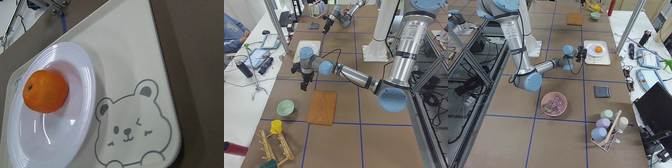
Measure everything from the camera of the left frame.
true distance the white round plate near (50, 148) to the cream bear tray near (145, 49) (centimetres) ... 22.4
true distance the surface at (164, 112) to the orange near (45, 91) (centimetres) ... 19.1
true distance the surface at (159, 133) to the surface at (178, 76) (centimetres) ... 6.8
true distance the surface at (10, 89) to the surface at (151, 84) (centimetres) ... 37.8
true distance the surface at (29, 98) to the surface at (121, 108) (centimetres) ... 15.1
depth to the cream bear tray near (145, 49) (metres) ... 0.329
